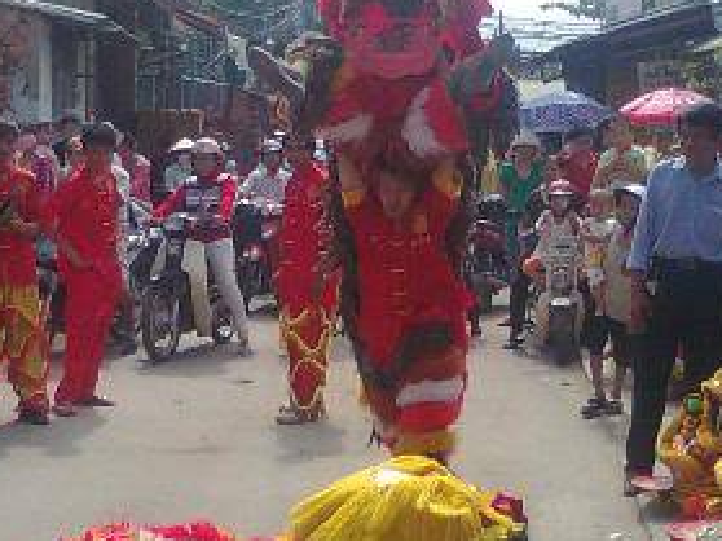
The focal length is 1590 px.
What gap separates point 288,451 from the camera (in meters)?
8.70

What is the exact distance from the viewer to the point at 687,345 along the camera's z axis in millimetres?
7314

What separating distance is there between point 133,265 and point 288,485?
207 inches

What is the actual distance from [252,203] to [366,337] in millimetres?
9620

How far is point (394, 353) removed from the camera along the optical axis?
18.6 feet

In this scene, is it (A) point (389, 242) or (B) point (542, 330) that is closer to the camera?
(A) point (389, 242)

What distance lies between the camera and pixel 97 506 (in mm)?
7307

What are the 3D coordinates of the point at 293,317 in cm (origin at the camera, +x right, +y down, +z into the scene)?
(-41, 28, 969)

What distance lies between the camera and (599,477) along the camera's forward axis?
26.4 feet

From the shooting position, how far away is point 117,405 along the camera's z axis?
33.5 feet

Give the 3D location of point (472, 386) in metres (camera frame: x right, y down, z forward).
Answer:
(0.78, 0.81, 11.15)

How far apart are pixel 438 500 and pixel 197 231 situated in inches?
337

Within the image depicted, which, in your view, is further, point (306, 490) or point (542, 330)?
point (542, 330)

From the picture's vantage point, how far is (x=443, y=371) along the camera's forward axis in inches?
221

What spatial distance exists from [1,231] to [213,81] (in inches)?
1055

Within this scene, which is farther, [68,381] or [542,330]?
[542,330]

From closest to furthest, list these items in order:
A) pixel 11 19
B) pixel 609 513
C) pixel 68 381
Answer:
pixel 609 513 → pixel 68 381 → pixel 11 19

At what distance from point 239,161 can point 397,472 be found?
19.4 m

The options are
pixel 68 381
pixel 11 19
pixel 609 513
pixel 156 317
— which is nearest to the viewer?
pixel 609 513

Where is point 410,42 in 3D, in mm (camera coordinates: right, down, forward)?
(177, -818, 5695)

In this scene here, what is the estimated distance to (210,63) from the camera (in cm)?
3595

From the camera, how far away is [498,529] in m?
4.17

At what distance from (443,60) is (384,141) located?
1.29ft
